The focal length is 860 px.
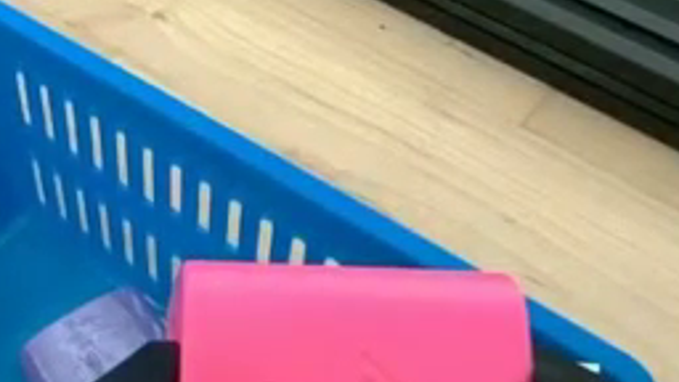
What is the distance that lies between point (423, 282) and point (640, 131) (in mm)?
153

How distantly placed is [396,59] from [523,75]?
0.035 meters

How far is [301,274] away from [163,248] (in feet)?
0.256

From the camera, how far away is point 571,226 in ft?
0.703

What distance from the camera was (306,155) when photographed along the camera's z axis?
221mm

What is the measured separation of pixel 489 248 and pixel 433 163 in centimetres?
2.9

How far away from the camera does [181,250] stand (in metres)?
0.170

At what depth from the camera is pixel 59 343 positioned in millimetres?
156

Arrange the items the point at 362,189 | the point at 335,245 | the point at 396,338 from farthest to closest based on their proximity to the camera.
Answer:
the point at 362,189 → the point at 335,245 → the point at 396,338

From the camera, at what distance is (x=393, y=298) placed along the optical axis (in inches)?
3.92

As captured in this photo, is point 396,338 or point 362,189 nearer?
point 396,338

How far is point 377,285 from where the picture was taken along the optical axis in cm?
10.2

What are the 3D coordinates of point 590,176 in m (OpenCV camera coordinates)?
(0.063, -0.003, 0.225)

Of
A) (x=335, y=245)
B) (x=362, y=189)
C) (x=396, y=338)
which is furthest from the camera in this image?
(x=362, y=189)

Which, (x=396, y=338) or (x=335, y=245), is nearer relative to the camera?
(x=396, y=338)

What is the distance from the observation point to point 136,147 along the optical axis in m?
0.159

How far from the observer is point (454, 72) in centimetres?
24.6

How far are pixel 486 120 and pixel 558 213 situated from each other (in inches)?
1.36

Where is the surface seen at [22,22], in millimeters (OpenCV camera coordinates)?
(-61, -32, 161)

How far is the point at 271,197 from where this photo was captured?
0.147 meters

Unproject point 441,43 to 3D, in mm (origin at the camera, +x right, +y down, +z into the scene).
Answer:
(28, -42, 253)

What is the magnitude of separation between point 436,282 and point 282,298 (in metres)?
0.018
